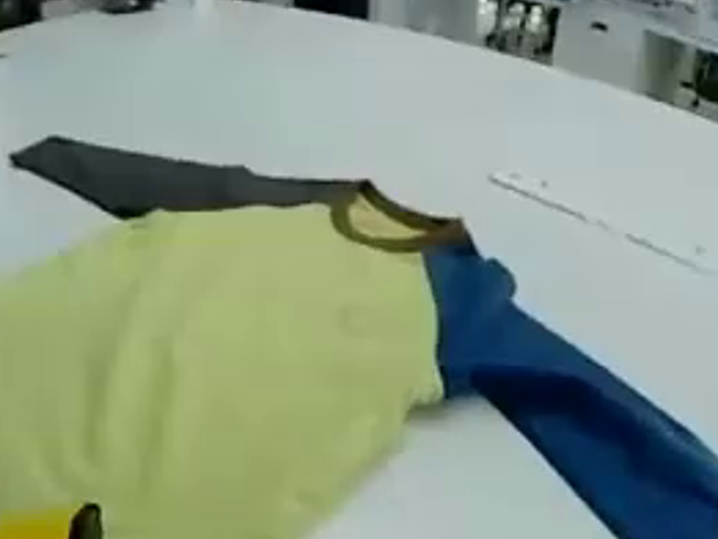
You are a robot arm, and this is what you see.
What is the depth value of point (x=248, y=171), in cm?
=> 63.8
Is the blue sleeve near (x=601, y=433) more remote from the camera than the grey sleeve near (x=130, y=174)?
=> No
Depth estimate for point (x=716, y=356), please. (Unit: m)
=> 0.408
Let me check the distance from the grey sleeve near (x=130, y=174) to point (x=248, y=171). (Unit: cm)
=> 14.2
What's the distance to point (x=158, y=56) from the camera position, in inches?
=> 43.3
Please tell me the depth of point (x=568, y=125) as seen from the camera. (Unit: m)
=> 0.844
